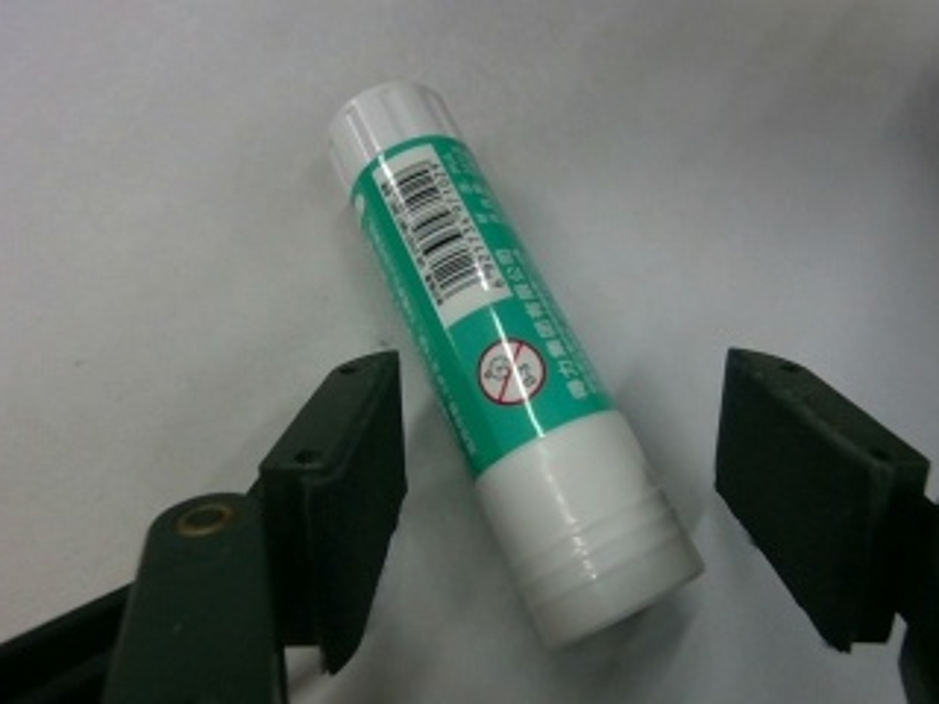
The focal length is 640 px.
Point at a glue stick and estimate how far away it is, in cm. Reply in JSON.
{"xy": [603, 555], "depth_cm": 8.4}
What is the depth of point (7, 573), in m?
0.10
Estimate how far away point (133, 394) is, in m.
0.12
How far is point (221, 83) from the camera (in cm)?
14.7
